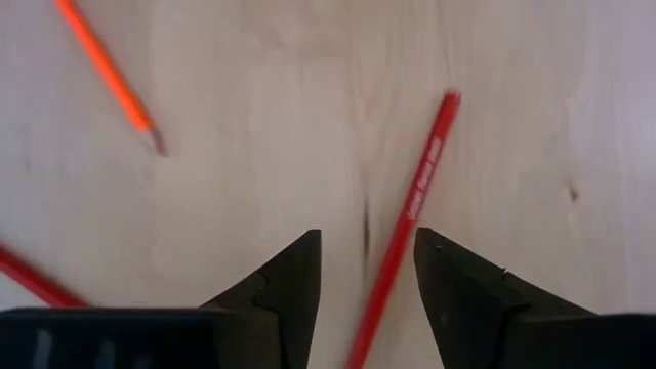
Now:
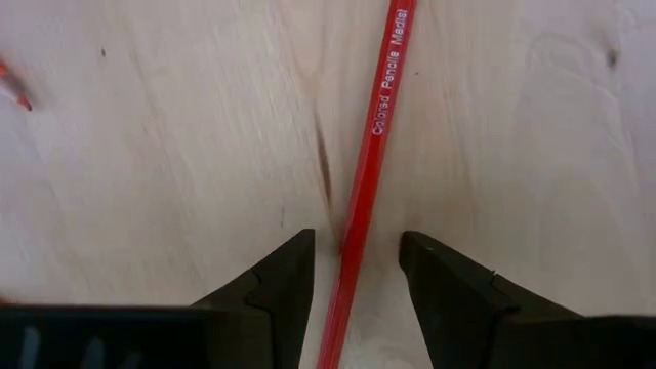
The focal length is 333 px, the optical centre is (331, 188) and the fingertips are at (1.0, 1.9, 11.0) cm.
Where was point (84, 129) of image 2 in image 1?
[193, 174]
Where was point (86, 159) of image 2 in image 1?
[189, 194]
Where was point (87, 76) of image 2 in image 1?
[207, 141]
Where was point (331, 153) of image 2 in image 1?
[373, 228]
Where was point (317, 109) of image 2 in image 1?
[367, 192]
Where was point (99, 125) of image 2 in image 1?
[206, 174]
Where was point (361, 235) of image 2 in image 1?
[386, 284]
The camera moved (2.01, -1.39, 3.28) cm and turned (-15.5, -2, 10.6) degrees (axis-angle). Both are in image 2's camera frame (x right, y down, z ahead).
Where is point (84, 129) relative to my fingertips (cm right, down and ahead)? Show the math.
Match in image 1: (193, 174)
Lens distortion: small
Without the rotation = (193, 174) rotated by (15.5, 2, -10.6) degrees = (193, 108)
Parallax in x = 193 − 84 = 109 px
Pixels from centre = 193 − 331 = -138 px
Depth = (focal length × move right − pixels from centre × move ahead) ÷ parallax = (333 × 2.01 − (-138) × 3.28) ÷ 109 = (669.33 − (-452.64)) ÷ 109 = 1121.97 ÷ 109 = 10.3 cm
Right of the camera = (x − centre x) × depth ÷ focal length = (84 − 331) × 10.3 ÷ 333 = -7.6 cm
Down from the camera = (y − centre y) × depth ÷ focal length = (129 − 188) × 10.3 ÷ 333 = -1.8 cm
Offset = (right, down, depth) − fingertips = (-7.6, -1.8, 10.3) − (1.0, 1.9, 11.0) = (-8.6, -3.7, -0.7) cm
Would closing now pinch that exact spot? no
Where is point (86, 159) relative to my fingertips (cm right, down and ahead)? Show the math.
Match in image 1: (189, 194)
Lens distortion: small
Without the rotation = (189, 194) rotated by (15.5, 2, -10.6) degrees = (195, 129)
Parallax in x = 195 − 86 = 109 px
Pixels from centre = 195 − 331 = -136 px
Depth = (focal length × move right − pixels from centre × move ahead) ÷ parallax = (333 × 2.01 − (-136) × 3.28) ÷ 109 = (669.33 − (-446.08)) ÷ 109 = 1115.41 ÷ 109 = 10.2 cm
Right of the camera = (x − centre x) × depth ÷ focal length = (86 − 331) × 10.2 ÷ 333 = -7.5 cm
Down from the camera = (y − centre y) × depth ÷ focal length = (159 − 188) × 10.2 ÷ 333 = -0.9 cm
Offset = (right, down, depth) − fingertips = (-7.5, -0.9, 10.2) − (1.0, 1.9, 11.0) = (-8.5, -2.8, -0.8) cm
Would closing now pinch that exact spot? no
